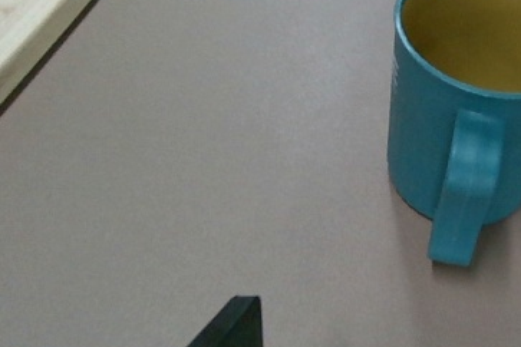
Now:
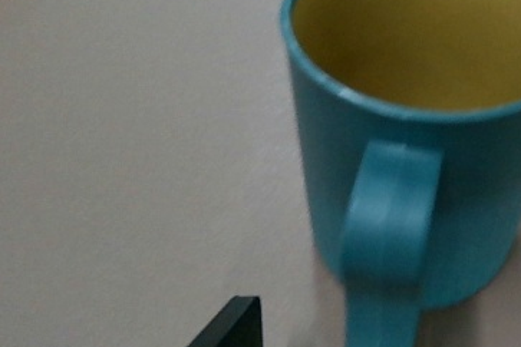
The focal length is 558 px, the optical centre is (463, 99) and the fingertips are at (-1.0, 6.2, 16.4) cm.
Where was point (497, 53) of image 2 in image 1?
out of view
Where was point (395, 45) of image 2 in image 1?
[454, 34]
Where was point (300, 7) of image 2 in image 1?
[405, 9]
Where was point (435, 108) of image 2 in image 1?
[495, 88]
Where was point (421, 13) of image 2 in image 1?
[476, 13]
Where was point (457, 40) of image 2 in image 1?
[499, 33]
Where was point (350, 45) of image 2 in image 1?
[426, 35]
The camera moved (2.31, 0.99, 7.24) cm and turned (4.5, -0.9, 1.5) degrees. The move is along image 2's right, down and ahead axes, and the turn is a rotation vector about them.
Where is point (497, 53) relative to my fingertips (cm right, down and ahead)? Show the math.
Match in image 1: out of view, so can't triangulate
Estimated depth ≈ 19.0 cm
Right of the camera = (x - centre x) * depth / focal length = (497 - 463) * 19.0 / 558 = 1.2 cm
Down from the camera = (y - centre y) * depth / focal length = (53 - 99) * 19.0 / 558 = -1.6 cm
Offset = (right, down, depth) - fingertips = (1.2, -1.6, 19.0) - (-1.0, 6.2, 16.4) = (2.2, -7.8, 2.6) cm
If I closed now, would that point be between the fingertips? no
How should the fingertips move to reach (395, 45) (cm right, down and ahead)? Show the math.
Match in image 1: (454, 34)
Lens distortion: small
Corrected for the turn = (454, 34) rotated by (-4.5, 0.9, -1.5) degrees = (462, 78)
Shift in x = 462 - 395 = 67 px
Pixels from centre = 462 - 463 = -1 px
Depth = (focal length * move right - pixels from centre * move ahead) / shift = (558 * 2.31 - (-1) * 7.24) / 67 = (1288.98 - (-7.24)) / 67 = 1296.22 / 67 = 19.3 cm
Right of the camera = (x - centre x) * depth / focal length = (395 - 463) * 19.3 / 558 = -2.4 cm
Down from the camera = (y - centre y) * depth / focal length = (45 - 99) * 19.3 / 558 = -1.9 cm
Offset = (right, down, depth) - fingertips = (-2.4, -1.9, 19.3) - (-1.0, 6.2, 16.4) = (-1.4, -8.1, 2.9) cm
If I closed now, would that point be between the fingertips? no
